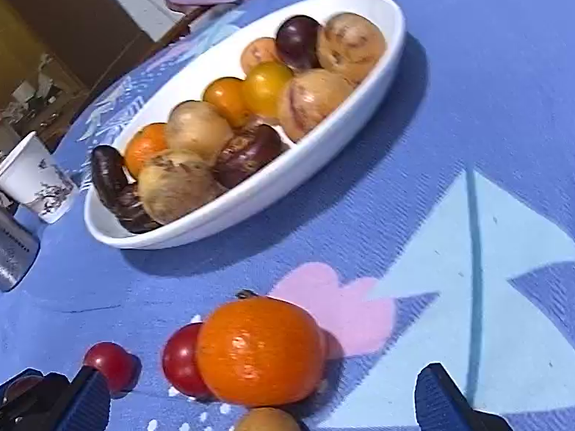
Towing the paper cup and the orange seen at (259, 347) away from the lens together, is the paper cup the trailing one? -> no
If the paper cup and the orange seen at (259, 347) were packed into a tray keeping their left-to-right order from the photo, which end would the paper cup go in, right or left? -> left
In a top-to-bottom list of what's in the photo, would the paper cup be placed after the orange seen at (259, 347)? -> no
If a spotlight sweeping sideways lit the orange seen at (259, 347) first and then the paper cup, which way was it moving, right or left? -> left
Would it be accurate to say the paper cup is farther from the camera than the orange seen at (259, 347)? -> yes
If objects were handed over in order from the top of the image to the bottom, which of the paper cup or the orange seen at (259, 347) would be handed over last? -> the orange
